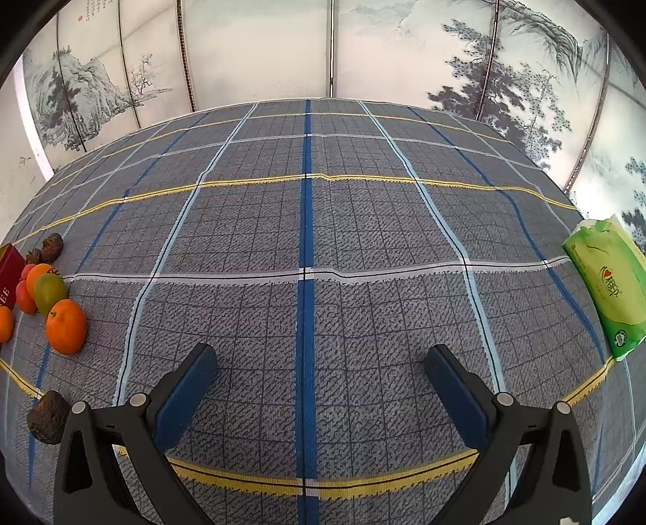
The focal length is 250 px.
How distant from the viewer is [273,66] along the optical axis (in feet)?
1.882

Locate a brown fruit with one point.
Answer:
(48,416)

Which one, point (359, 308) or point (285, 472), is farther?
point (359, 308)

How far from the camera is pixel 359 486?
74 mm

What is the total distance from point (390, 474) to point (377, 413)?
0.098 ft

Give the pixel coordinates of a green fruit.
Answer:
[49, 292]

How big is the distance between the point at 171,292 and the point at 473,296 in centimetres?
18.3

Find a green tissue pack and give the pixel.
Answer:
[609,282]

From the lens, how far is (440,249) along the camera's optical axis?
15.4 cm

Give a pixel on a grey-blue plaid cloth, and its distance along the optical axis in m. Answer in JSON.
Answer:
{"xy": [307, 226], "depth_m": 0.166}

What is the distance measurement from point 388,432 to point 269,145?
286mm

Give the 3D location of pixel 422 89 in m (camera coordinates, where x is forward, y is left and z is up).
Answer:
(0.562, -0.313, 0.570)

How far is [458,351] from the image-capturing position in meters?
0.110

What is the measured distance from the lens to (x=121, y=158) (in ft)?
0.972

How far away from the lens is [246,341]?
0.115m

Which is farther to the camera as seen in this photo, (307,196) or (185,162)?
(185,162)

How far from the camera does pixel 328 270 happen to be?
0.142 m

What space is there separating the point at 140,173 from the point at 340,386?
1.088ft

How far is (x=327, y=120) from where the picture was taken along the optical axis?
312mm

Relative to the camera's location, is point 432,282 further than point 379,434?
Yes

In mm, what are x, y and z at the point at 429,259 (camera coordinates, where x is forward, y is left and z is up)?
(148, -69, 10)
